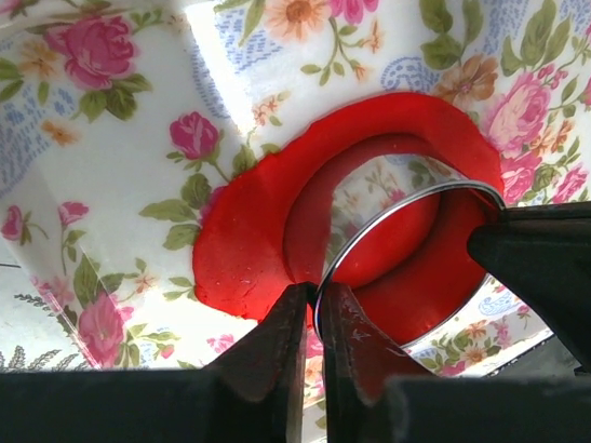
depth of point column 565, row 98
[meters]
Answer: 0.171 m
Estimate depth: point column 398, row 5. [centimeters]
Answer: 12.6 cm
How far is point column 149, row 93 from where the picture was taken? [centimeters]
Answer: 11.6 cm
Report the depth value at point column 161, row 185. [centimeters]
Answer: 13.1 cm
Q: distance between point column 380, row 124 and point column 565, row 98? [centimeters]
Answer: 8.2 cm
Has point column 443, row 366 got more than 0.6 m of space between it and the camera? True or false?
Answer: False
